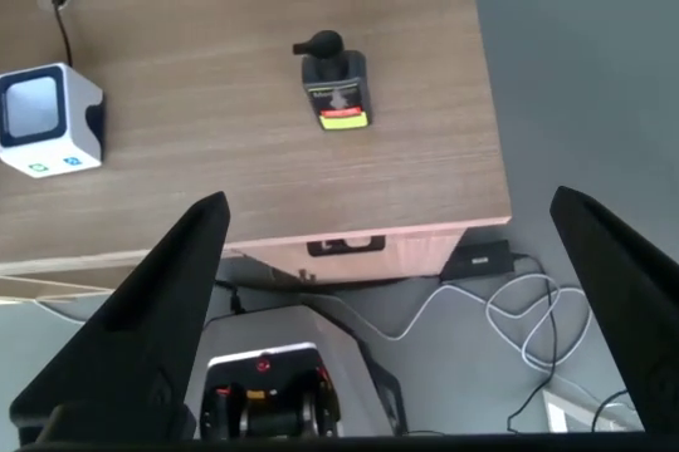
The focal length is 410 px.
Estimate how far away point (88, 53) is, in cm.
56.4
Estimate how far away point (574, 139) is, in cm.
122.9
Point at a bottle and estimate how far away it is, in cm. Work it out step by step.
Position in the image: (333, 67)
Endpoints: (304, 90), (366, 72)
Apparent size = sqrt((366 - 304)^2 + (90 - 72)^2) = 65 px
True size: about 6.2 cm
Depth = focal length * true size / apparent size = 410 * 6.2 / 65 = 39.1 cm
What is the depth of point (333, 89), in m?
0.403
